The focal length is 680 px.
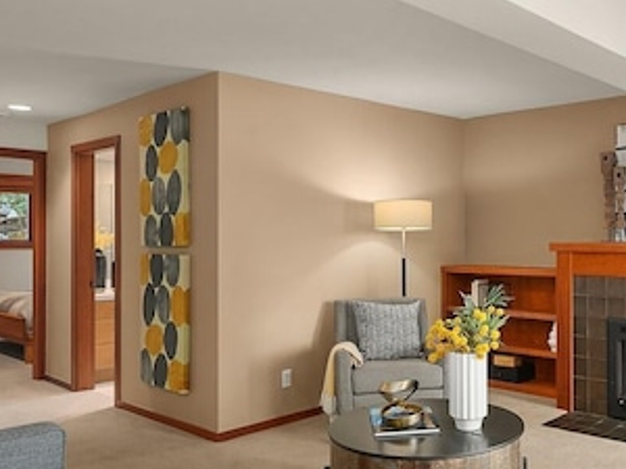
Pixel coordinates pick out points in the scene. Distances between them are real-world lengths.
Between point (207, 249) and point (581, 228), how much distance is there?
2.86 meters

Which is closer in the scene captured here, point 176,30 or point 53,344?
point 176,30

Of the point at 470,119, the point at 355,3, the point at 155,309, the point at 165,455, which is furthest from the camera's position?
the point at 470,119

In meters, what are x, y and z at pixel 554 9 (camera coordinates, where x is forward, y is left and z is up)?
(2.30, -0.84, 0.79)

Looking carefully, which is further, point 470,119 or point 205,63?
point 470,119

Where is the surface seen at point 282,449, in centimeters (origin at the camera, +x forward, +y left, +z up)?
(425, 17, -133)

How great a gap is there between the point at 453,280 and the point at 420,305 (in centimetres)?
114

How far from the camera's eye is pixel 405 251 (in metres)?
5.67

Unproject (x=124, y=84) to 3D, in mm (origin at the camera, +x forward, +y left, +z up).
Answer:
(5071, 1229, 1009)

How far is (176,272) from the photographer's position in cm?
488

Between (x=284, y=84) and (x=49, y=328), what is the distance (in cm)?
344

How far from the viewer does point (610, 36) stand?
101 inches

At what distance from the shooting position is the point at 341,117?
525 centimetres

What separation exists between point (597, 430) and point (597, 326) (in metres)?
0.77

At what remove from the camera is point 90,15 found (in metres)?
3.53

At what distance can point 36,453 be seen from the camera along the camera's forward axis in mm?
2402

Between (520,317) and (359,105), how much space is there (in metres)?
2.15

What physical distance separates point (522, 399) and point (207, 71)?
130 inches

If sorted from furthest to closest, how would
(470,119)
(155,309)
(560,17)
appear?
(470,119), (155,309), (560,17)

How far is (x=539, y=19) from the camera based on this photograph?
228cm

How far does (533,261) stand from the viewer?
558 centimetres

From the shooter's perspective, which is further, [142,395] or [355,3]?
[142,395]

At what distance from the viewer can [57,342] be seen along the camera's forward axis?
665cm
